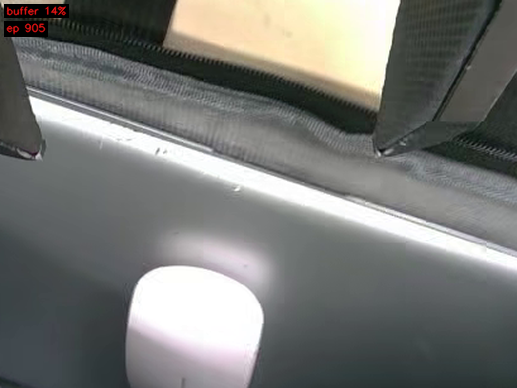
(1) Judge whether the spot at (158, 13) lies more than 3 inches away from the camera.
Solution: yes
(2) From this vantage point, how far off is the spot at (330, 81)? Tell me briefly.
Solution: Roughly 6.3 inches from the viewpoint.
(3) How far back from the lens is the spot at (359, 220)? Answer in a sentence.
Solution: It's 7.0 inches away.
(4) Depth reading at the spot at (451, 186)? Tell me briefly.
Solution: 6.6 inches.
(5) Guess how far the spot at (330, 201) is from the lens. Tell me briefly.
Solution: 6.9 inches, roughly.
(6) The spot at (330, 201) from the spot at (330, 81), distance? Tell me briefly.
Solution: ~1.6 inches
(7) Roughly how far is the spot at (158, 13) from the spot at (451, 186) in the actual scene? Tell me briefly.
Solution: Somewhere around 4.3 inches.
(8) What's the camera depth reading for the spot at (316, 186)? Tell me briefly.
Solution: Roughly 6.8 inches from the viewpoint.
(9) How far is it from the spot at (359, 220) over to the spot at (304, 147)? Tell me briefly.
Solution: Best guess: 1.3 inches.
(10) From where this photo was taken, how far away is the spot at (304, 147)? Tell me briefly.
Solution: About 6.5 inches.
